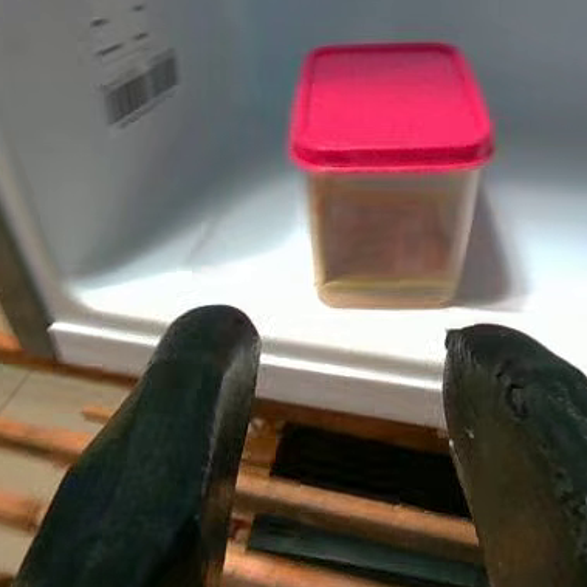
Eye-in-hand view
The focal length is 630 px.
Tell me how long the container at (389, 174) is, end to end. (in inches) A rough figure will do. 4
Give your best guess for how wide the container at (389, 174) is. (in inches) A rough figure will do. 2
